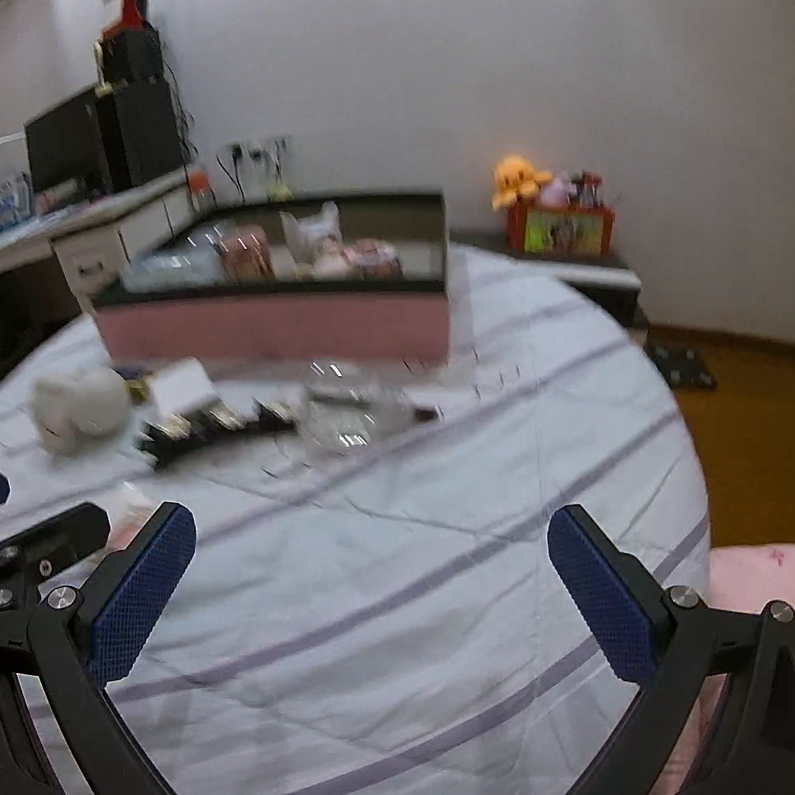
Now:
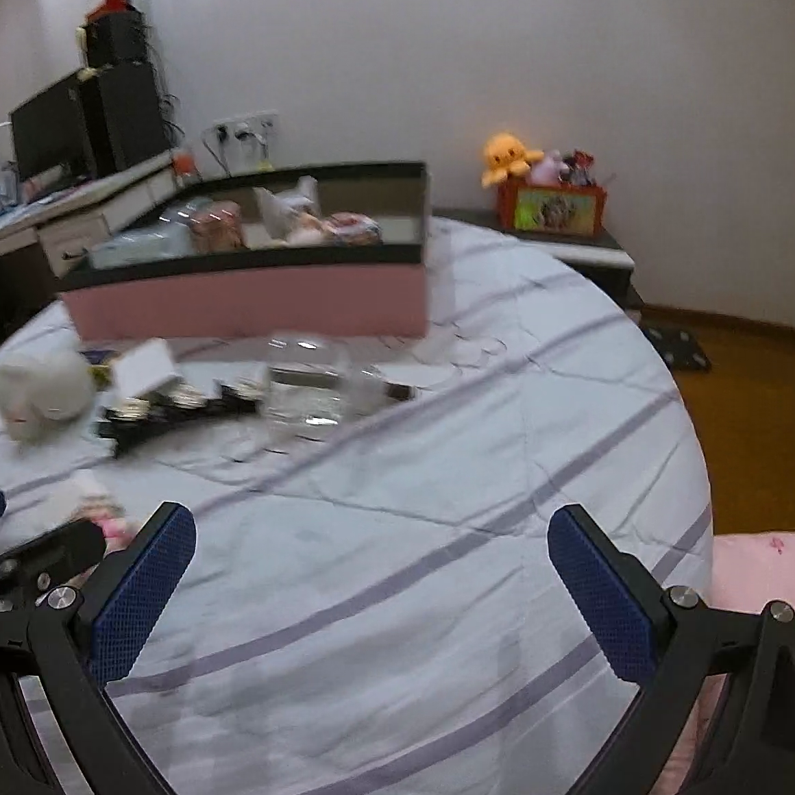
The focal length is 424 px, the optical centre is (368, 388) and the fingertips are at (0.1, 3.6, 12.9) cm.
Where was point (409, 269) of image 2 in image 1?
[432, 299]
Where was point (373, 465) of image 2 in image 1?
[403, 481]
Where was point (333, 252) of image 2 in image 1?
[359, 283]
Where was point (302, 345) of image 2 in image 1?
[332, 369]
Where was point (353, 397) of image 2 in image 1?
[382, 418]
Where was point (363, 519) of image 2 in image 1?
[395, 528]
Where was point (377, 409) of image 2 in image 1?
[404, 429]
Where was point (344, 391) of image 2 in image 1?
[374, 413]
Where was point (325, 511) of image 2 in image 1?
[360, 522]
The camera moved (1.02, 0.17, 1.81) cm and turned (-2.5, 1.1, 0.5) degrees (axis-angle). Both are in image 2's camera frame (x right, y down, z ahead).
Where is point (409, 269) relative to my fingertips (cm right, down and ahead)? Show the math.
Match in image 1: (432, 299)
Lens distortion: too large to triangulate
Depth ≈ 21.6 cm
Right of the camera ≈ 2.2 cm
Down from the camera ≈ -6.3 cm
Offset = (right, down, depth) − fingertips = (2.2, -6.3, 21.6) − (0.1, 3.6, 12.9) = (2.1, -9.9, 8.7) cm
Between the fingers? no
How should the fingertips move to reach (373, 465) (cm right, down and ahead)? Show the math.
Match in image 1: (403, 481)
Lens distortion: small
With the camera's turn undone = (403, 481) rotated by (2.5, -1.1, -0.5) degrees = (395, 461)
Disparity in x = 395 − 373 = 22 px
Pixels from centre = 395 − 368 = 27 px
Depth = (focal length × move right − pixels from centre × move ahead) ÷ disparity = (424 × 1.02 − 27 × 1.81) ÷ 22 = (432.48 − 48.87) ÷ 22 = 383.61 ÷ 22 = 17.4 cm
Right of the camera = (x − centre x) × depth ÷ focal length = (373 − 368) × 17.4 ÷ 424 = 0.2 cm
Down from the camera = (y − centre y) × depth ÷ focal length = (465 − 388) × 17.4 ÷ 424 = 3.2 cm
Offset = (right, down, depth) − fingertips = (0.2, 3.2, 17.4) − (0.1, 3.6, 12.9) = (0.1, -0.4, 4.5) cm
Between the fingers? no
